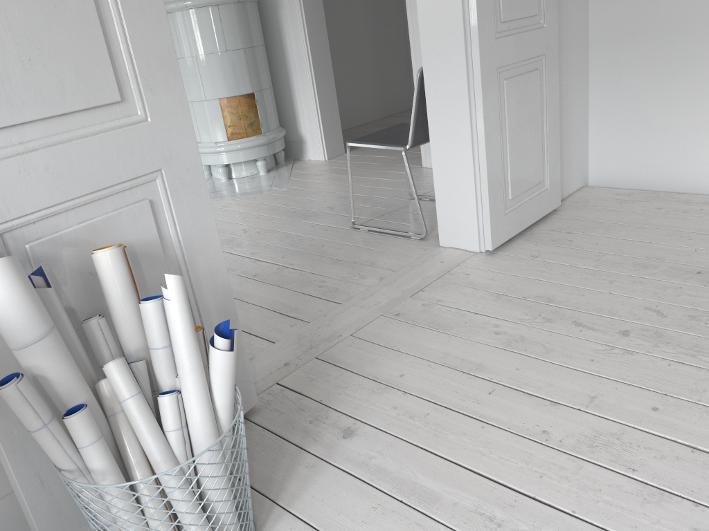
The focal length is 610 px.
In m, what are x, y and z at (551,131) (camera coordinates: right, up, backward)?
(0.93, 0.63, -2.90)

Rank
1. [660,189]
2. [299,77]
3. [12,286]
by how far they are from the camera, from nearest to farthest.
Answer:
[12,286] < [660,189] < [299,77]

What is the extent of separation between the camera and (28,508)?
127 centimetres

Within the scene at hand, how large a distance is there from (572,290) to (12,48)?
6.22ft

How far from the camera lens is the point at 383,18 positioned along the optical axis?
6.41 metres

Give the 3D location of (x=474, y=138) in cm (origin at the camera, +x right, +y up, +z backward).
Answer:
(50, 52, -255)

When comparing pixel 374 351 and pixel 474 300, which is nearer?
pixel 374 351

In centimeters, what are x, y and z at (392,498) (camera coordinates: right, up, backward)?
(9, -55, -143)

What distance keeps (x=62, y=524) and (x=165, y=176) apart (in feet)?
2.65

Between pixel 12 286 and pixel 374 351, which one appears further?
pixel 374 351

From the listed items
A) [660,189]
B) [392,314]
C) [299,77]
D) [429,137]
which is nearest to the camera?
[392,314]

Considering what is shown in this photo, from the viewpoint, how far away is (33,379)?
114 cm

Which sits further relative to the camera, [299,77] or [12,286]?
[299,77]

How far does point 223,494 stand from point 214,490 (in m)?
0.02

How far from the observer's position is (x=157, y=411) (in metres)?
1.35

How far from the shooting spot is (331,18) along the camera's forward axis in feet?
19.3

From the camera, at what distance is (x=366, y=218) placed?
343 cm

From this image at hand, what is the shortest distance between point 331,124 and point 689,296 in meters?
3.41

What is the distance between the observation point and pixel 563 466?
144 cm

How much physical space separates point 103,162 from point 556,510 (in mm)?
1236

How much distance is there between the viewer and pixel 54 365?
1134 millimetres

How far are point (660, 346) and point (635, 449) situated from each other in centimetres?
50

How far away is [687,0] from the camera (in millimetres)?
2821
